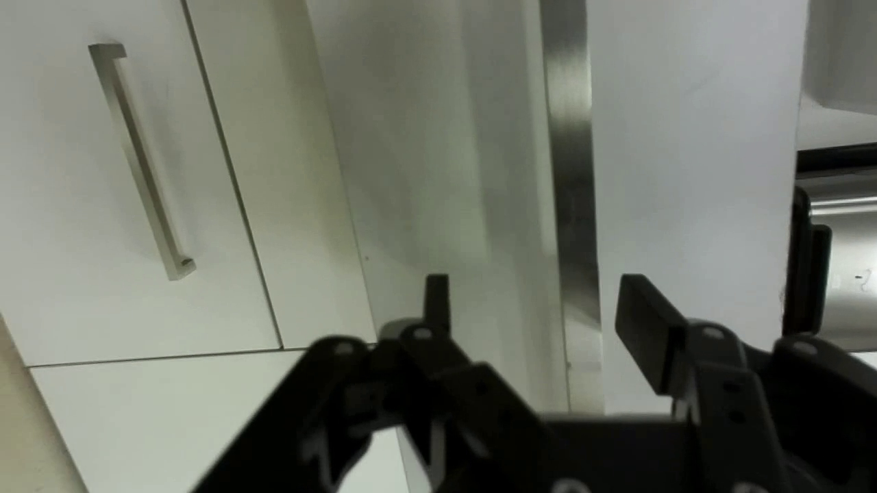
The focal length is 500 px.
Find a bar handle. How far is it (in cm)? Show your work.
Location: (107, 53)
Opposite edges: (104, 43), (183, 277)
Size in pixels = sqrt((183 - 104)**2 + (277 - 43)**2) = 247 px
Actual size ~ 23.9 cm
Distance from the camera = focal length * actual size / size in pixels = 500 * 23.9 / 247 = 48.4 cm
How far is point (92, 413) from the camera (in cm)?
65.0
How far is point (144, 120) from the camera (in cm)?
50.9
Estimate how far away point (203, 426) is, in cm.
63.2
